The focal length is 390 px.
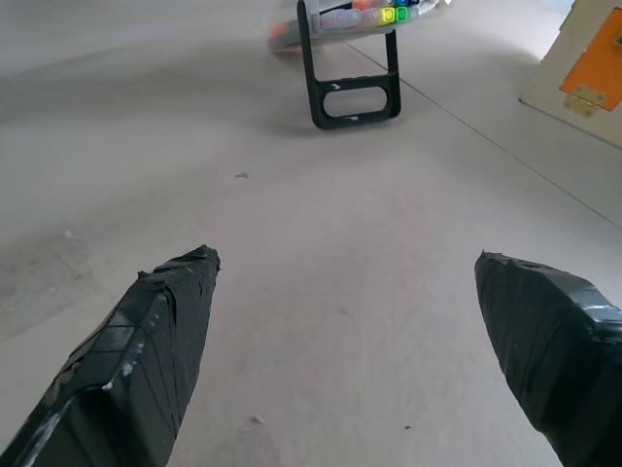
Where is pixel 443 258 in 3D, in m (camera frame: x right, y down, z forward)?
(0.081, 0.014, 0.223)

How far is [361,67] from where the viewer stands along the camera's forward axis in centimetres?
35.5

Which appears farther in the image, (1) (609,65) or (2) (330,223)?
(1) (609,65)

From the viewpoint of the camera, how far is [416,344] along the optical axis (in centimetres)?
18.3

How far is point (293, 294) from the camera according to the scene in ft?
0.62

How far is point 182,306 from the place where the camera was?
0.243ft

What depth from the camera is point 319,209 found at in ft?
0.76

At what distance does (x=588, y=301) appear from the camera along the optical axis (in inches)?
2.56

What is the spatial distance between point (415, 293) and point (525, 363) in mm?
127

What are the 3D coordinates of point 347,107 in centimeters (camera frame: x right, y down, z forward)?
(3.4, -10.3, 31.2)

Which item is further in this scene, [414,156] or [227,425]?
[414,156]

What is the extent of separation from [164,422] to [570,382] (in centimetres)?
7.0

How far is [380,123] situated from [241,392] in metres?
0.23

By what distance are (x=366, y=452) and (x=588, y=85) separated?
14.23 inches

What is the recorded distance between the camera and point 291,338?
0.17 meters

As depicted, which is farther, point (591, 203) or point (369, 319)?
point (591, 203)

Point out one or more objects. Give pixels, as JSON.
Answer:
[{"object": "black wire stand", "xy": [352, 82]}]

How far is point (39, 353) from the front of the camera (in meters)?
0.16
